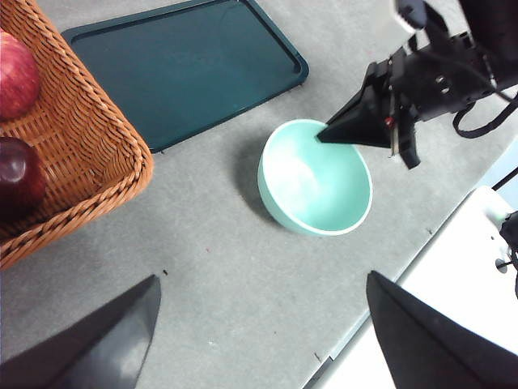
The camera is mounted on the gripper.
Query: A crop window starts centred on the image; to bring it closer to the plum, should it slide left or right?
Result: Left.
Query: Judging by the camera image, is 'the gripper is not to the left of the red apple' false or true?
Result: True.
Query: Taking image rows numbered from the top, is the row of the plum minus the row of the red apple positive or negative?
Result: Positive.
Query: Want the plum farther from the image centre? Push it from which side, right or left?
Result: Right.
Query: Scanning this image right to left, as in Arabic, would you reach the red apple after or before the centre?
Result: After.
